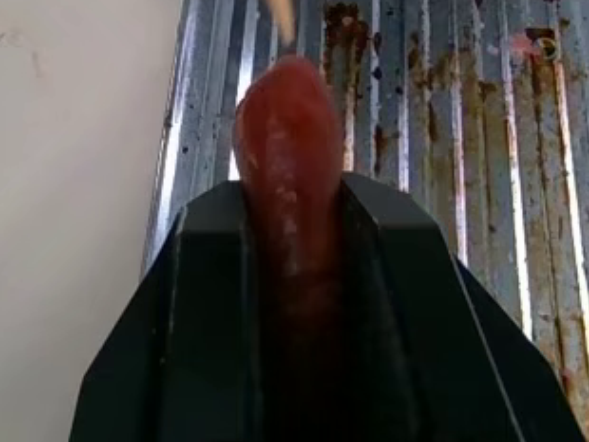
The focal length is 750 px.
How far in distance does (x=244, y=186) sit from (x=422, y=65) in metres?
0.110

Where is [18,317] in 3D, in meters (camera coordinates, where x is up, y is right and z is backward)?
(-0.021, -0.060, -0.162)

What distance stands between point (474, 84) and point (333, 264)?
0.115 meters

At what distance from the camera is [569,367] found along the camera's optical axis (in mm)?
159

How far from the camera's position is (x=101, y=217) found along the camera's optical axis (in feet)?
0.564

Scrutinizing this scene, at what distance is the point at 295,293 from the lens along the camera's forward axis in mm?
82

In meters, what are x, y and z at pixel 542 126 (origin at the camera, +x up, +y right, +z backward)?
(0.023, 0.059, -0.181)

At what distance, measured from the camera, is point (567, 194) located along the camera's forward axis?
0.572 ft

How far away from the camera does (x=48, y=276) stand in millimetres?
166

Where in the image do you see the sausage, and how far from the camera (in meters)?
(285,150), 0.086 meters

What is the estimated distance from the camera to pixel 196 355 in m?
0.064

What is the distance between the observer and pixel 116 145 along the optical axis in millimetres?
179

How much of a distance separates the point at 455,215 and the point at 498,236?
0.010 m

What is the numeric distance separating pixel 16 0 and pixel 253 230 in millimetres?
147

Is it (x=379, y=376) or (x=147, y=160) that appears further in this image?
(x=147, y=160)

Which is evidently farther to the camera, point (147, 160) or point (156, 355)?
point (147, 160)

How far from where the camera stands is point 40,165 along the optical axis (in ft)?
0.581

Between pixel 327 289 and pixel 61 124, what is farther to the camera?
pixel 61 124
